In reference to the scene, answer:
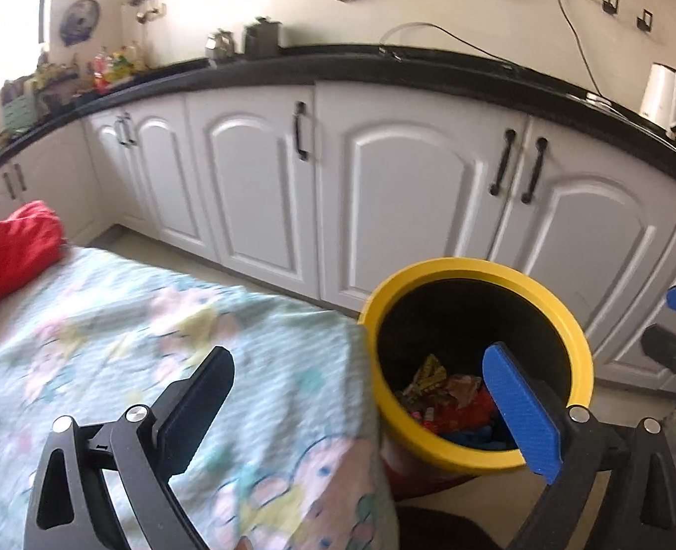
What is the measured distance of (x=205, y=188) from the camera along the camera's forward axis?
31.63 inches

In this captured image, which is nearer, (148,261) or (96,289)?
(96,289)

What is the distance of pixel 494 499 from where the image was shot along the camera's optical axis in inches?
20.05

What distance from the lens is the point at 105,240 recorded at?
121.8 cm

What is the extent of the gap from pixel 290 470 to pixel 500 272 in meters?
0.339

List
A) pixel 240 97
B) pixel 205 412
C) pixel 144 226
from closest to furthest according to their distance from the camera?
1. pixel 205 412
2. pixel 240 97
3. pixel 144 226

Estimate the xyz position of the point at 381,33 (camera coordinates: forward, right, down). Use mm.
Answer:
(789, 136, -811)

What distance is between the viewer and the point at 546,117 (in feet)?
1.169

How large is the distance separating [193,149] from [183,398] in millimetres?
835

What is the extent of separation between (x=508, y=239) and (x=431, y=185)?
186 millimetres

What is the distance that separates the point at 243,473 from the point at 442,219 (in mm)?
543

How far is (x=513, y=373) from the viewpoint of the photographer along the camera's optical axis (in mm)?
83

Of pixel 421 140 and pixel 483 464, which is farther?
pixel 421 140

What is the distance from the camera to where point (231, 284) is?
40.52 inches

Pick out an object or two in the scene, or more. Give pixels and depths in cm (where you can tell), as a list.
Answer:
- red cloth (7, 248)
- white kettle (662, 95)
- yellow-rimmed black trash bin (474, 269): 36.9 cm

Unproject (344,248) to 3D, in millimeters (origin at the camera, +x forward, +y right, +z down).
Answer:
(724, 16, -62)

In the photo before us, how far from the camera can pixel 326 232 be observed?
2.345ft

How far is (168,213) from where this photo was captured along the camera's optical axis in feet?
3.207
